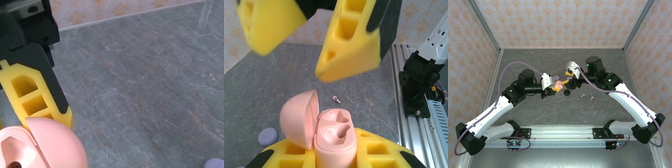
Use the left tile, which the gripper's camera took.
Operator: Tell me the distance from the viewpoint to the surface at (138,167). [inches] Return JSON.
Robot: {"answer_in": 16.2}
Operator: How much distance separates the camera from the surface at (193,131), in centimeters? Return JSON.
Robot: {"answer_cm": 45.3}
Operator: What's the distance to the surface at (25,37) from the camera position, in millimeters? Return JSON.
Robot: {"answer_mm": 125}
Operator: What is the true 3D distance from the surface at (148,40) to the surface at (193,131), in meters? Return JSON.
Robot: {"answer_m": 0.289}
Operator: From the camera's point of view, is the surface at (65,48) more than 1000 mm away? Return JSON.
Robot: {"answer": false}
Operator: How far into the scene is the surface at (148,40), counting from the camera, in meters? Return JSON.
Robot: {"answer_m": 0.640}
